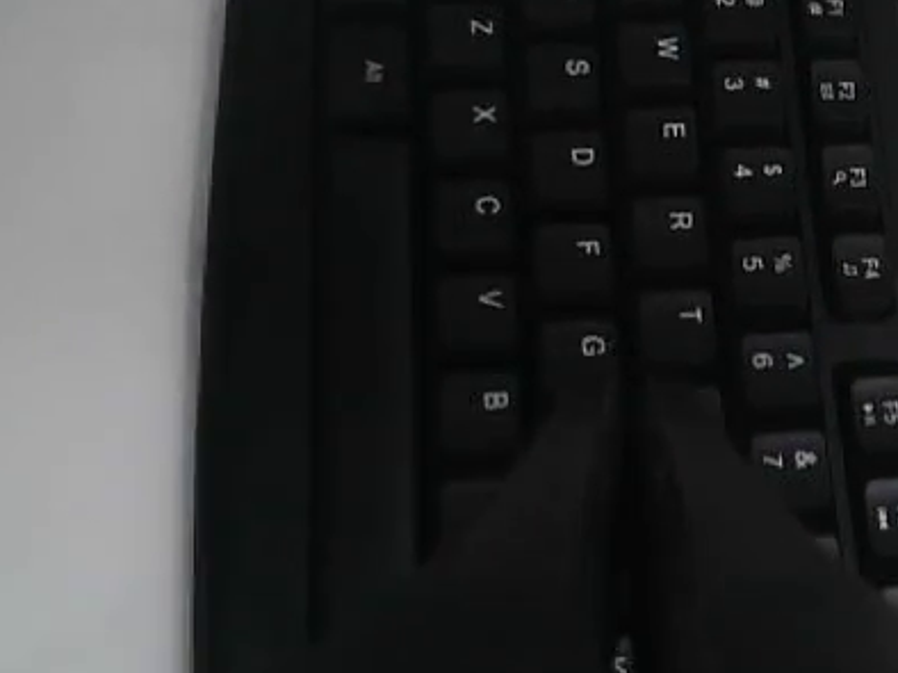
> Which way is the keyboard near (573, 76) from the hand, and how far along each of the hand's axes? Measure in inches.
0.3 to the left, 0.7 up, 4.7 forward
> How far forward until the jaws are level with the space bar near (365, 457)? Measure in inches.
2.8
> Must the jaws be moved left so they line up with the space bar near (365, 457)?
yes
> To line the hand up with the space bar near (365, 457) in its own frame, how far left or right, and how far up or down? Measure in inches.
1.8 to the left, 1.6 down
